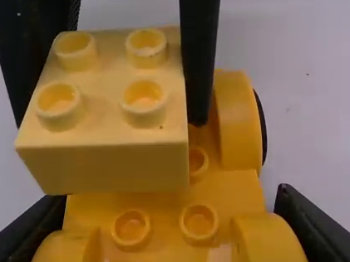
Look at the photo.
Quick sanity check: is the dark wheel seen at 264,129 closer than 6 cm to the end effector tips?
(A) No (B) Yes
(B)
